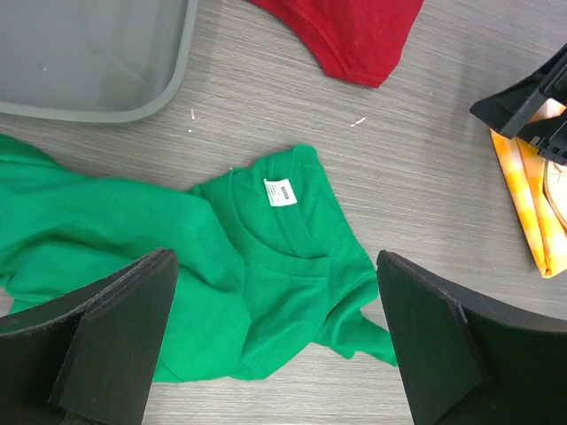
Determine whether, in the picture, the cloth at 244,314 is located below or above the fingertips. The cloth at 244,314 appears below the fingertips in the picture.
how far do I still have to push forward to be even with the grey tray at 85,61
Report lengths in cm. 23.9 centimeters more.
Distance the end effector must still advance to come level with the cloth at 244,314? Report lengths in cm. Approx. 4.5 centimeters.
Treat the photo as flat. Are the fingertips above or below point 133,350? In the photo, the fingertips are above point 133,350.
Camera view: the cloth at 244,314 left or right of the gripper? I'd say left.
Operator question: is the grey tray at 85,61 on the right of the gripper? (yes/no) no
